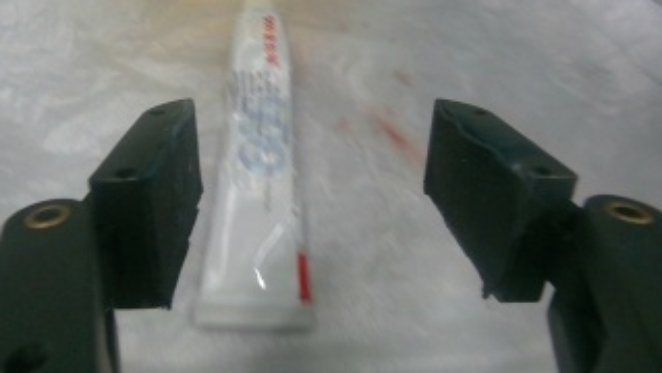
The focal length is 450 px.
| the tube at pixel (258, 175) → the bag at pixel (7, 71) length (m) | 0.11 |
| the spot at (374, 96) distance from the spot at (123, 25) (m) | 0.11 |
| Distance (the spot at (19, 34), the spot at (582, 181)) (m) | 0.23 |
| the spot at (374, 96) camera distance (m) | 0.18 |
